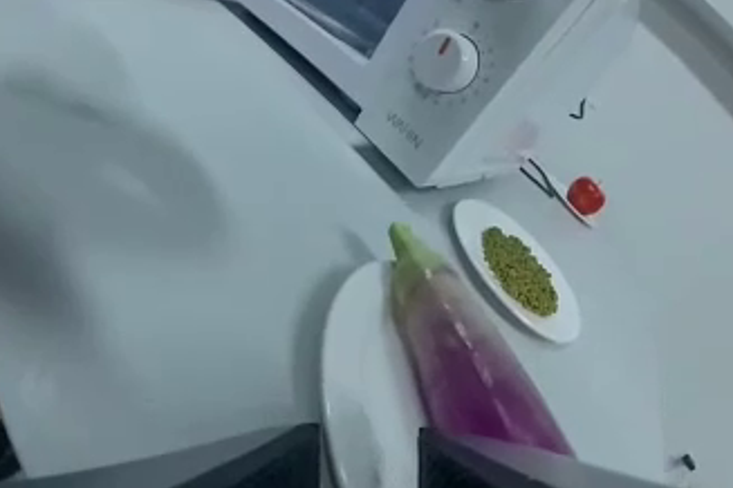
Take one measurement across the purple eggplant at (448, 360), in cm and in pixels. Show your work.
True size ≈ 4.1 cm
Opposite edges: (418, 380), (497, 329)
Apparent size = √((497 - 418)² + (380 - 329)²) = 94 px
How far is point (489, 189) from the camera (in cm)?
39.6
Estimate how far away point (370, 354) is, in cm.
14.2
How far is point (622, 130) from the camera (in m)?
0.977
